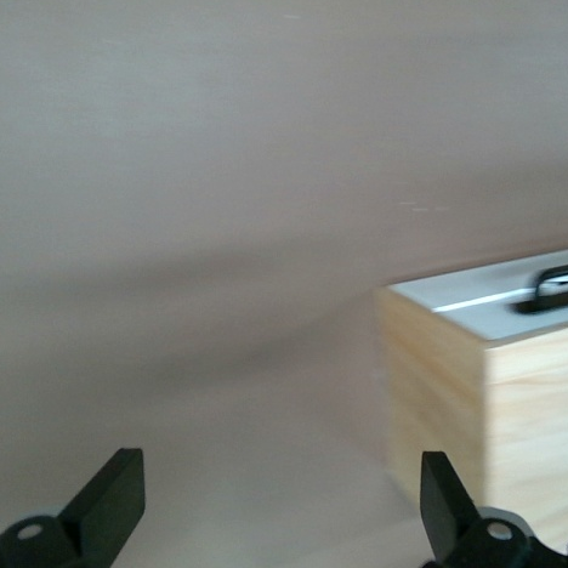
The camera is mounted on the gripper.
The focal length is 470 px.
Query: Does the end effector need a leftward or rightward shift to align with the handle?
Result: I'd say right.
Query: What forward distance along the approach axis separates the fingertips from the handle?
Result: 29.2 cm along the approach axis.
